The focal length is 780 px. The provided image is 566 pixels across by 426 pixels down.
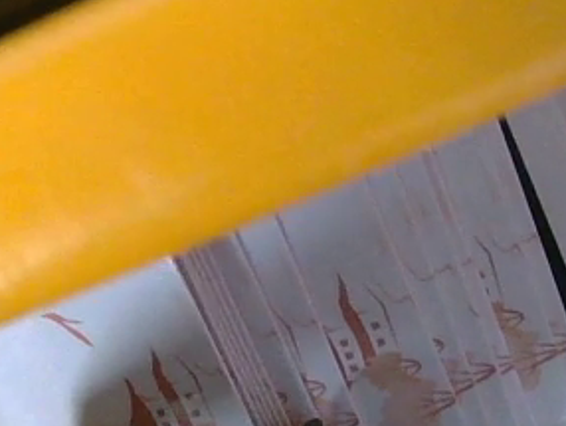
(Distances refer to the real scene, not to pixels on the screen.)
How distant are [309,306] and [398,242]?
1.3 centimetres

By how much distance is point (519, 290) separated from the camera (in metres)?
0.094

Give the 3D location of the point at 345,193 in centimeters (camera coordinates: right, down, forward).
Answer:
(0.7, -0.2, 9.1)

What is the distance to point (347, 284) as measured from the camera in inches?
3.67

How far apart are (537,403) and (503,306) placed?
13mm

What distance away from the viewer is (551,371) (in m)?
0.097

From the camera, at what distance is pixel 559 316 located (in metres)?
0.095

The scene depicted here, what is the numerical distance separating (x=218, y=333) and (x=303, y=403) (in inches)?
0.54

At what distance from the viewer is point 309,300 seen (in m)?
0.093

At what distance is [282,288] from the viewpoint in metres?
0.093

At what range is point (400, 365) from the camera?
0.095m

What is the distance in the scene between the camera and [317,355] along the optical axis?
0.095 metres

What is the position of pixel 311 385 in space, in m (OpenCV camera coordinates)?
(0.003, 0.021, 0.096)

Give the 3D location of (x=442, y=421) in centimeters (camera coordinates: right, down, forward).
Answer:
(1.9, 2.5, 9.7)

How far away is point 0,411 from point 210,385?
1.08 inches

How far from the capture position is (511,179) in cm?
9.2

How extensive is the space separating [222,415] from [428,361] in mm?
26
